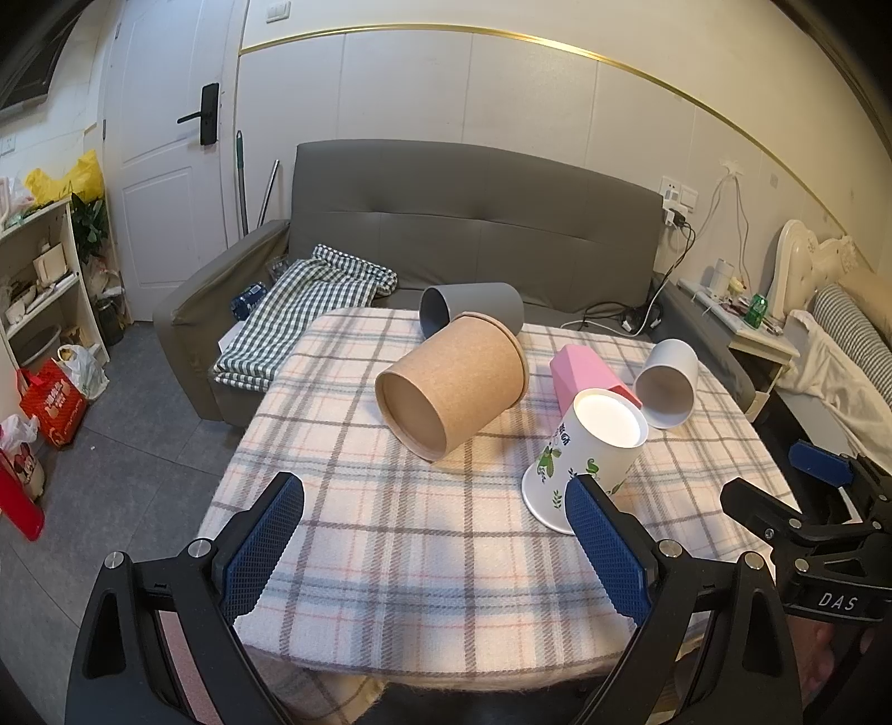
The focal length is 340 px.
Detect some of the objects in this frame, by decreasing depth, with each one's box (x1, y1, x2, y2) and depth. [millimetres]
1. gray leather sofa: [154, 140, 754, 427]; 881 mm
2. green checkered cloth: [213, 245, 397, 392]; 859 mm
3. dark gray cylindrical container: [419, 282, 524, 339]; 366 mm
4. white paper cup: [633, 339, 699, 429]; 316 mm
5. pink plastic cup: [550, 345, 642, 417]; 280 mm
6. brown cardboard bucket: [375, 312, 529, 461]; 211 mm
7. white paper cup: [521, 389, 649, 534]; 177 mm

